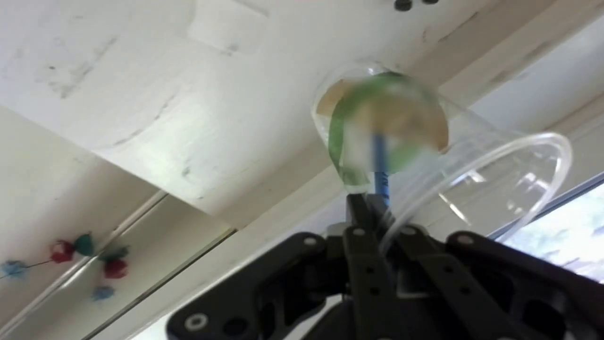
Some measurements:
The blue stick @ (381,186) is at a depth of 0.164 m.
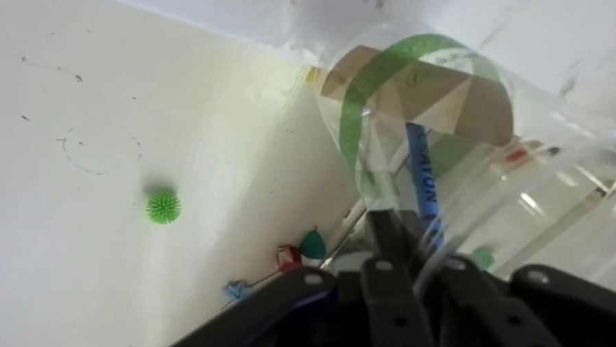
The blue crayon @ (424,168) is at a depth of 0.167 m.
